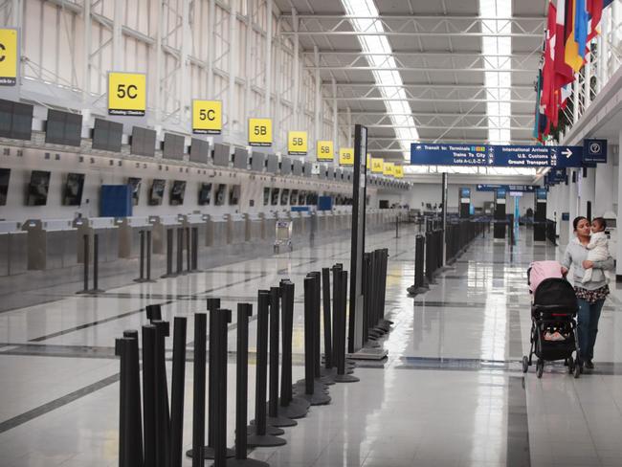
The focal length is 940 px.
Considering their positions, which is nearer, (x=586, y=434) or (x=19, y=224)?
(x=586, y=434)

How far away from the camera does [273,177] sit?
48.1 meters

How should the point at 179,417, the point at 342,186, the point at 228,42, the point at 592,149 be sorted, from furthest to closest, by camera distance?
the point at 342,186 > the point at 228,42 > the point at 592,149 > the point at 179,417

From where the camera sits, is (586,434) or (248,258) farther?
(248,258)

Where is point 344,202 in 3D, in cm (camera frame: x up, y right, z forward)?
(250, 265, 7575)

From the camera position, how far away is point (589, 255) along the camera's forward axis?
9.19m

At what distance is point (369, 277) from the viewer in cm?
1090

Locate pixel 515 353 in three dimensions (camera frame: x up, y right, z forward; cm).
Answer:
(-129, 219, 1012)

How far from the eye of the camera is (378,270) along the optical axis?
11742 mm

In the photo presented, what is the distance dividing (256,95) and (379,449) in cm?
4390

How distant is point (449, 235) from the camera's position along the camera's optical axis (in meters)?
26.7

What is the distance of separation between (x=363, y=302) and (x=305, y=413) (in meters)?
3.22

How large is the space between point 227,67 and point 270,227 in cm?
1175

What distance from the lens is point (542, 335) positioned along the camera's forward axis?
892cm

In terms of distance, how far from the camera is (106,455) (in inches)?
229

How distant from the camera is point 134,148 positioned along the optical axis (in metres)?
27.2

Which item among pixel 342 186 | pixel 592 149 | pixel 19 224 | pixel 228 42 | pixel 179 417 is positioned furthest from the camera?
pixel 342 186

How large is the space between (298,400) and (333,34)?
45.3 metres

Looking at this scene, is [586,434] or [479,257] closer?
[586,434]

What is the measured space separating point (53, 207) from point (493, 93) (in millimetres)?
44735

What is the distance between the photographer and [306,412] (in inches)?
277

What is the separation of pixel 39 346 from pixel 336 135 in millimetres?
56325

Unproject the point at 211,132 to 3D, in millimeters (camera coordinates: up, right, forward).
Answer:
(3422, -3357, 32000)
